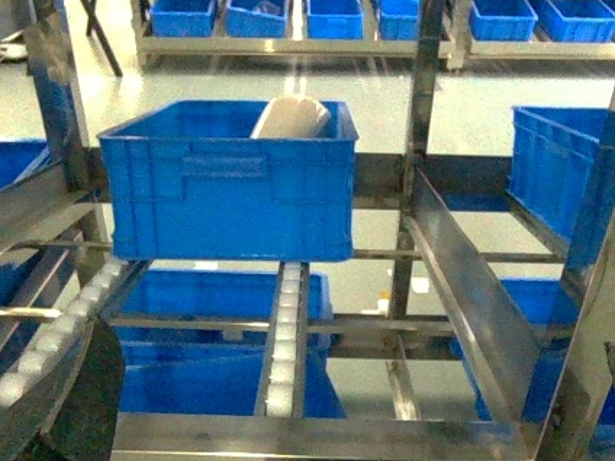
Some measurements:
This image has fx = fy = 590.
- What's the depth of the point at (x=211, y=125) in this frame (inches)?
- 43.4 in
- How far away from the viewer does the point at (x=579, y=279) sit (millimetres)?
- 371 mm
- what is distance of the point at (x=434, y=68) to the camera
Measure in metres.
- 1.007 m
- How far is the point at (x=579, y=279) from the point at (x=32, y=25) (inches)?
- 37.9 in
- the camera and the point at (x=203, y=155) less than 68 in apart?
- Yes
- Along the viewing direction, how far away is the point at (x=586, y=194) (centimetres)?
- 35.9 cm
